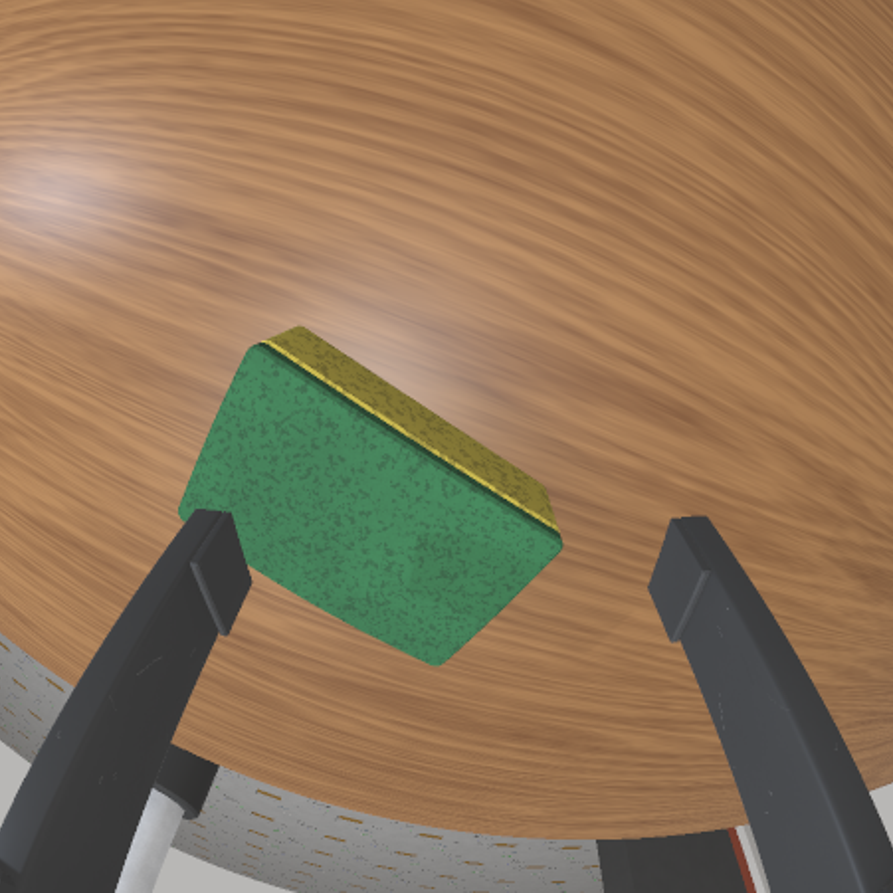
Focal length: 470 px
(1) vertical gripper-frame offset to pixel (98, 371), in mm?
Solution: 23 up
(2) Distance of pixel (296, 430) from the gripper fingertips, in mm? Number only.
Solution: 52
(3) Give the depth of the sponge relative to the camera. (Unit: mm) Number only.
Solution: 123
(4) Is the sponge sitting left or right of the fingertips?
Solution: left
